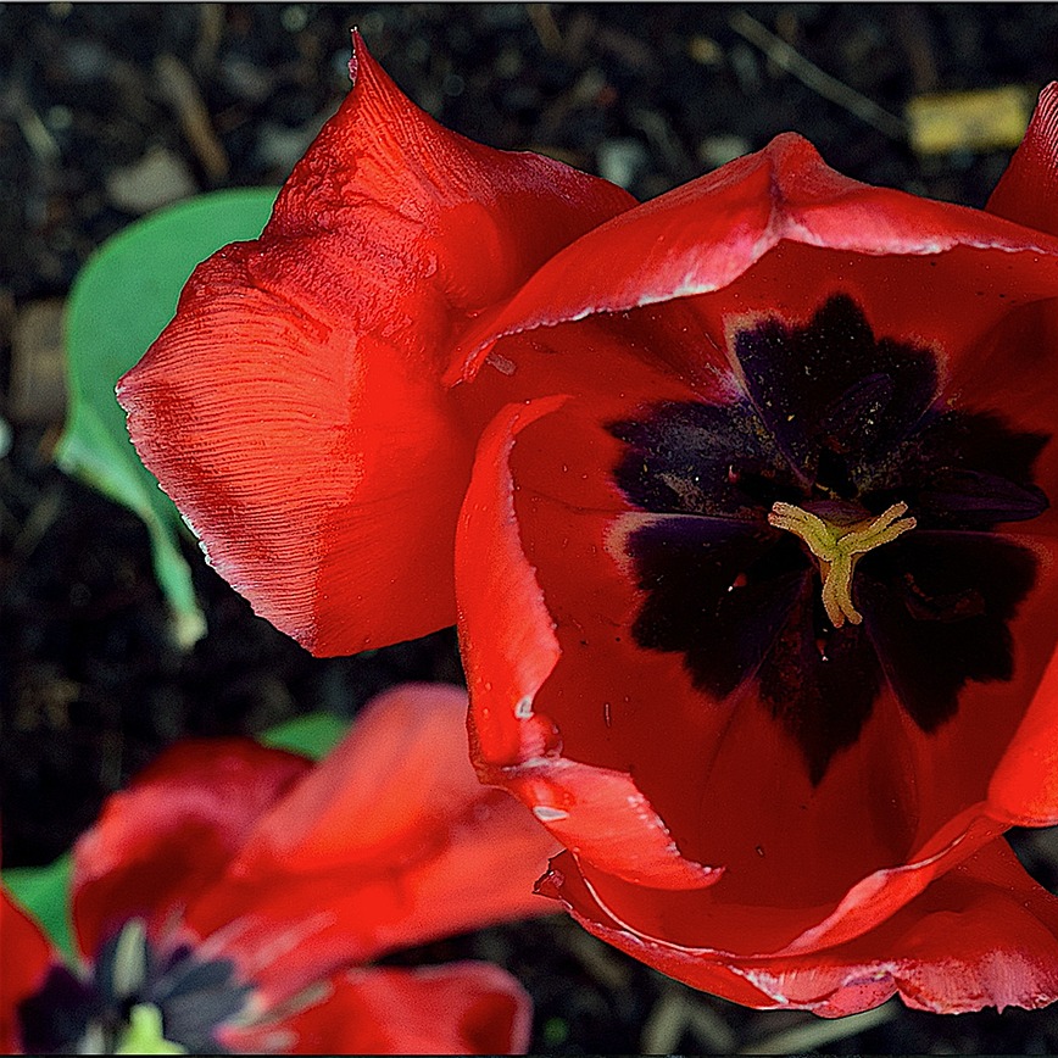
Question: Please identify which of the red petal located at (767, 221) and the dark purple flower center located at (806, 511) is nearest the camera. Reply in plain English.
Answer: Of the dark purple flower center located at (806, 511) and the red petal located at (767, 221), the one nearer the lens is the red petal.

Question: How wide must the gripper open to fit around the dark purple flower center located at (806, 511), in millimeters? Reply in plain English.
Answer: In reality, the dark purple flower center located at (806, 511) is 38 millimeters wide.

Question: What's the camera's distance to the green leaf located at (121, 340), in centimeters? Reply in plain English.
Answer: The estimated depth of the green leaf located at (121, 340) from the camera is 28.5 centimeters.

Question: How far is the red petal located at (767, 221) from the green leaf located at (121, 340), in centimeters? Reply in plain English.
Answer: The distance separating the red petal located at (767, 221) and the green leaf located at (121, 340) is roughly 11.4 centimeters.

